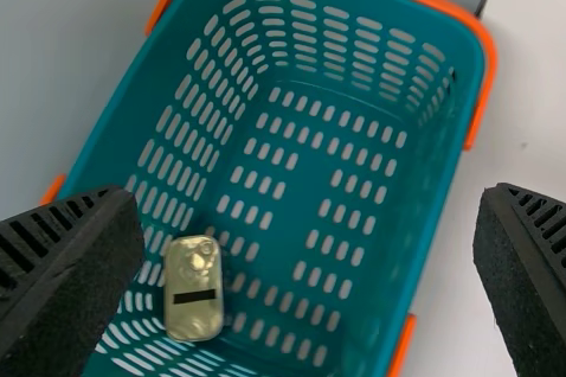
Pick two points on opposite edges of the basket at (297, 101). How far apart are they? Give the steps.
Physical span ≈ 25.6 cm
Opposite edges: (83, 150), (424, 261)
Span in pixels = √((424 - 83)² + (261 - 150)²) = 359 px
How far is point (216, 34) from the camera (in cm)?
44.1
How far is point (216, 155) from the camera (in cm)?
51.0
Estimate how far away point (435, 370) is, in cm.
34.9
